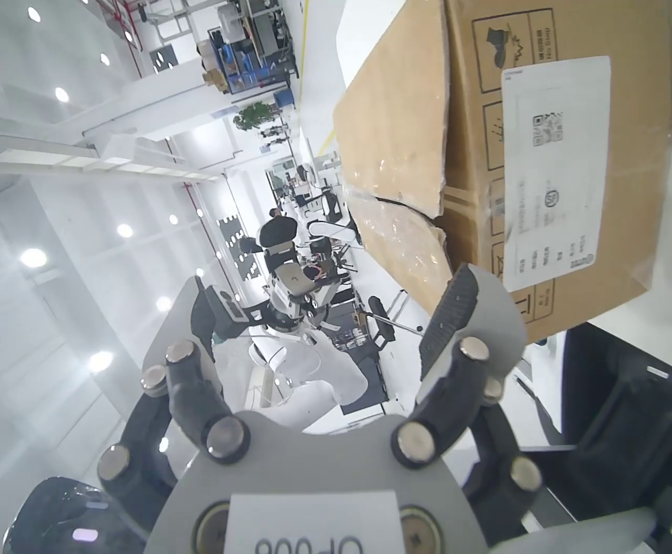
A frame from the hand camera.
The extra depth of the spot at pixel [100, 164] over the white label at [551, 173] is 4.2 meters.
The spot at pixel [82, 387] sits 3.4 meters from the camera.
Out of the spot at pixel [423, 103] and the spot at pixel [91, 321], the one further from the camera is the spot at pixel [91, 321].
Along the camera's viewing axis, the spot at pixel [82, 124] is 4.0 meters out.
